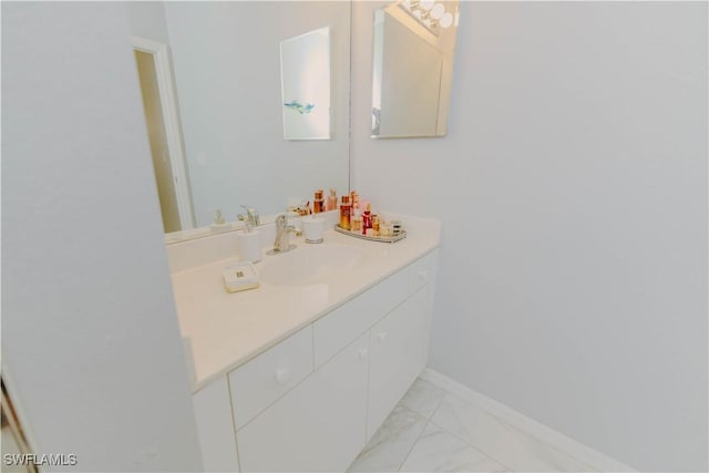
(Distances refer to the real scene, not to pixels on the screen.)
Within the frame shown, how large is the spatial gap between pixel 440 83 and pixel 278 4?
2.46 ft

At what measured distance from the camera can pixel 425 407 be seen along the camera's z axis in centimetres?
141

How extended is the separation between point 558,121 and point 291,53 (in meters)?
1.10

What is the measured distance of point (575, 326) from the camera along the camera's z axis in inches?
43.6

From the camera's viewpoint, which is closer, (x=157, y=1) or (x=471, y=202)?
(x=157, y=1)

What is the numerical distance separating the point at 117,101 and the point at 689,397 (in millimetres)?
1661

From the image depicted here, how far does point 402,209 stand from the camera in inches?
57.2

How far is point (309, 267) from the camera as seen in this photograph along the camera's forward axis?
1.25 metres

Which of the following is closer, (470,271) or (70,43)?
(70,43)

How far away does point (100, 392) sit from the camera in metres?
0.34

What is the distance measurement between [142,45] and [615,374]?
1.93 meters

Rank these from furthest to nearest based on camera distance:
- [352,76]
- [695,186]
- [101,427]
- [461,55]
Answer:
[352,76] > [461,55] > [695,186] > [101,427]

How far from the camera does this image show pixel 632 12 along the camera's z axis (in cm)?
83

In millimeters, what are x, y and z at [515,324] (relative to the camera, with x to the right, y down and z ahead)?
(694, 377, 1234)

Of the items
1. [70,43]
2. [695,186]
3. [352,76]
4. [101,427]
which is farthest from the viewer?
[352,76]

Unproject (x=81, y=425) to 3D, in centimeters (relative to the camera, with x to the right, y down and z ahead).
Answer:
(-32, 22, 34)

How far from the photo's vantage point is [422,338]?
55.4 inches

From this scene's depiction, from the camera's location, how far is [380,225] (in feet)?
4.66

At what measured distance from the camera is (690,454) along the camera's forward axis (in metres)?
0.99

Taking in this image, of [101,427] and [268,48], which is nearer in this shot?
[101,427]

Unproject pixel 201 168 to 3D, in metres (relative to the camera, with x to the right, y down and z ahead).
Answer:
(-0.54, -0.24, 1.01)

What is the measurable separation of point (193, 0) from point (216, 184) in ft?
1.91

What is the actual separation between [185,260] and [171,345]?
677 mm
